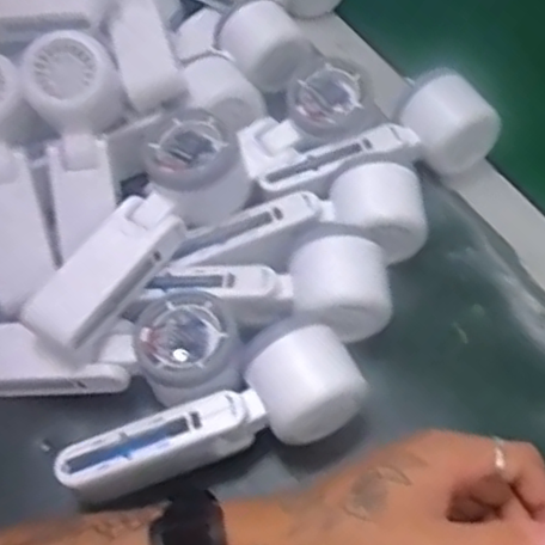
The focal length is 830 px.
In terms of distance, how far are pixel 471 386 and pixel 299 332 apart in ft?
0.434

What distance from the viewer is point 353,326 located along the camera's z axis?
495mm

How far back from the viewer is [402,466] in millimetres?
382

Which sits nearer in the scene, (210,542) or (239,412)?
(210,542)

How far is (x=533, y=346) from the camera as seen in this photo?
19.85 inches

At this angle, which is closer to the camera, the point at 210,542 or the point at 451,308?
the point at 210,542

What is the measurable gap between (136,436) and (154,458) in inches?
0.67

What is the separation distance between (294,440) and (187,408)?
0.062 m

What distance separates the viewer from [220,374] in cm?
45.5

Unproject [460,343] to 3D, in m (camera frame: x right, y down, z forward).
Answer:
(0.120, 0.045, 0.522)

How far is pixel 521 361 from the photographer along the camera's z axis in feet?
1.658

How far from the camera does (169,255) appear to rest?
49.8cm

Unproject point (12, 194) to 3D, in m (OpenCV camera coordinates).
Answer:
(-0.164, -0.050, 0.531)

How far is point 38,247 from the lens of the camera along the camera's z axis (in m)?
0.542

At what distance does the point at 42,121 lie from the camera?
0.516 meters

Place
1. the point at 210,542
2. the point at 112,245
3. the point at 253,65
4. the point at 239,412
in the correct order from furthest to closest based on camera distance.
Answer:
the point at 253,65, the point at 112,245, the point at 239,412, the point at 210,542

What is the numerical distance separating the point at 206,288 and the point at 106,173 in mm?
105

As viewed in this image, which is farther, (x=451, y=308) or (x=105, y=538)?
(x=451, y=308)

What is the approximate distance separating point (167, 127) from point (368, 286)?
0.511ft

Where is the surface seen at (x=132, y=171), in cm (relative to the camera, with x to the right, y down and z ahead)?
(-9.4, -6.8, 56.4)

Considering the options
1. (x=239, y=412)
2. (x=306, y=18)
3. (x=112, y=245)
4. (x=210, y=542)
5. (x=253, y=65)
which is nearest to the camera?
(x=210, y=542)

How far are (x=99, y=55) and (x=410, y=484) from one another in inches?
12.62

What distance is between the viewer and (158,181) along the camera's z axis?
50.7cm
